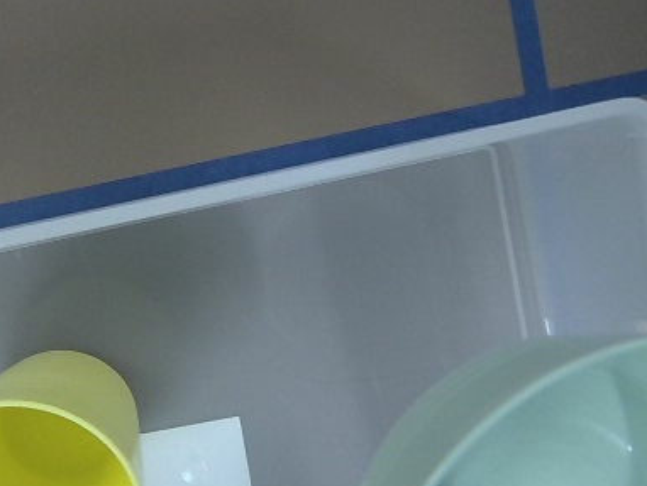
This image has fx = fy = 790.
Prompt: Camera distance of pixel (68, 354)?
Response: The camera is separated from pixel (68, 354) by 0.30 m.

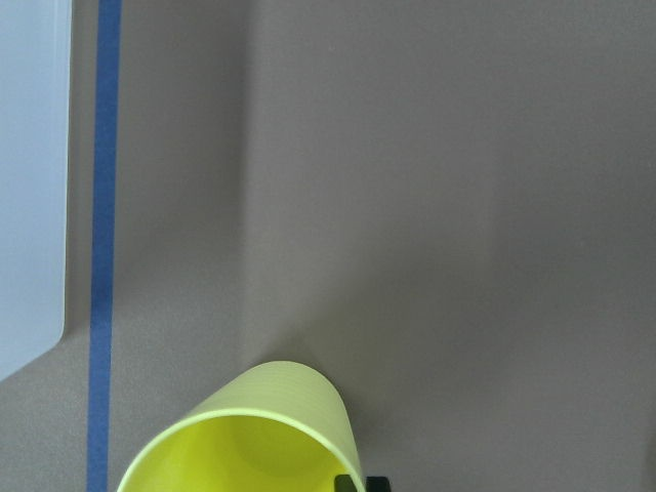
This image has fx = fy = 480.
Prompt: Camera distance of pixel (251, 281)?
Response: The camera is separated from pixel (251, 281) by 0.22 m.

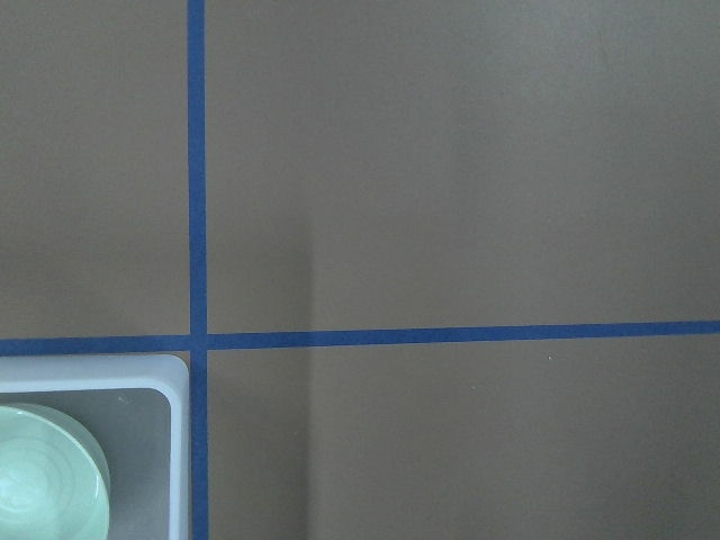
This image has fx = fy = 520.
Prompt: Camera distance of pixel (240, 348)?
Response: The camera is separated from pixel (240, 348) by 0.33 m.

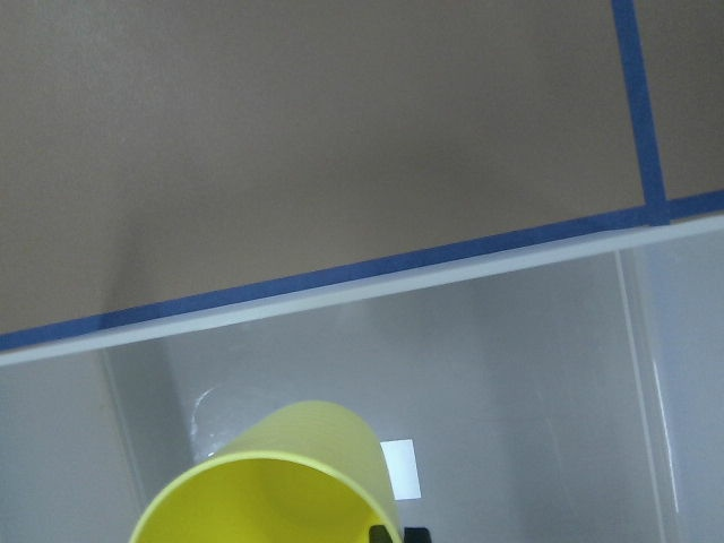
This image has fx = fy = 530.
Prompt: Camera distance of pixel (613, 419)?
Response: The camera is separated from pixel (613, 419) by 0.27 m.

